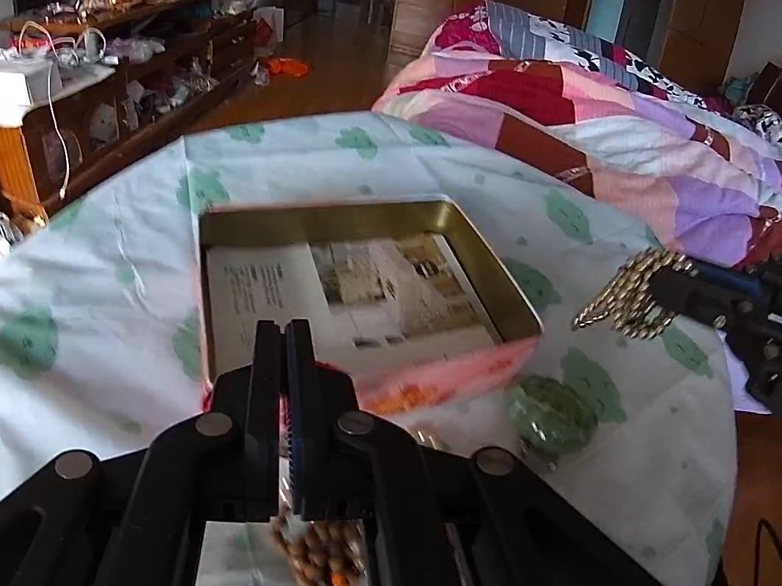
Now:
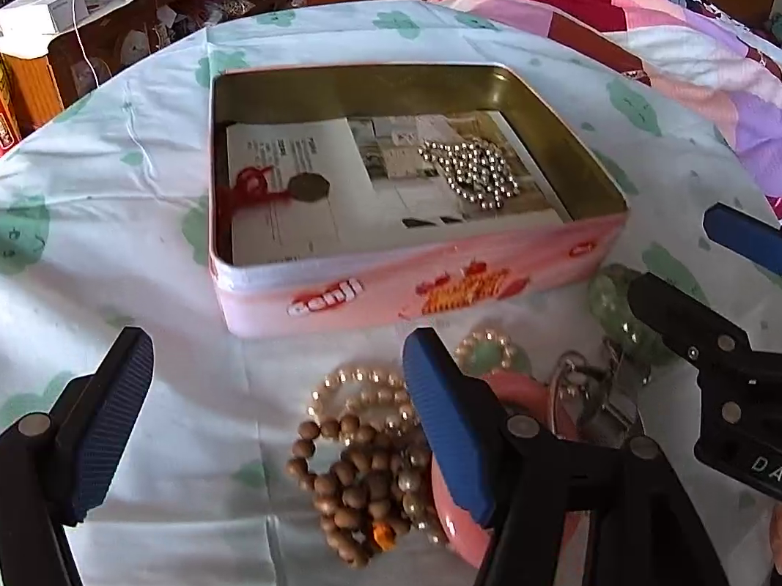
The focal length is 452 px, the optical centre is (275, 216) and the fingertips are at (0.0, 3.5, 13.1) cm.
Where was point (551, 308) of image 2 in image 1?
[474, 411]
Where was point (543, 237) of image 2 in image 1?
[468, 358]
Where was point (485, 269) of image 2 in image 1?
[417, 387]
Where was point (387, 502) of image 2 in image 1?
[341, 559]
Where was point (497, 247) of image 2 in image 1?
[429, 368]
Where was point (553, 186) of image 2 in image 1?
[484, 303]
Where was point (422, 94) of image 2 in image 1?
[375, 222]
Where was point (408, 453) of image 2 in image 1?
[356, 525]
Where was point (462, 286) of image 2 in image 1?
[398, 398]
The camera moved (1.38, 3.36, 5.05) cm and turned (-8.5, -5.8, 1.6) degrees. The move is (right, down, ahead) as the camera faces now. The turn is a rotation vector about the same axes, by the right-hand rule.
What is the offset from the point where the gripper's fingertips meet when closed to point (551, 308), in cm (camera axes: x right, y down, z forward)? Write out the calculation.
In image 1: (474, 411)
Lens distortion: too large to triangulate
Estimated depth: about 18.5 cm
Right of the camera: about 13.3 cm
Down from the camera: about 4.4 cm
From the fingertips = (right, down, depth) - fingertips = (13.3, 4.4, 18.5) - (0.0, 3.5, 13.1) = (13.3, 0.9, 5.4) cm
Between the fingers? no
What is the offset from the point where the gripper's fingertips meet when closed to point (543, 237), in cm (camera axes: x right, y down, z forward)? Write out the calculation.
In image 1: (468, 358)
Lens distortion: too large to triangulate
Estimated depth: about 16.1 cm
Right of the camera: about 10.9 cm
Down from the camera: about 0.9 cm
From the fingertips = (right, down, depth) - fingertips = (10.9, 0.9, 16.1) - (0.0, 3.5, 13.1) = (10.9, -2.6, 3.0) cm
Between the fingers? no
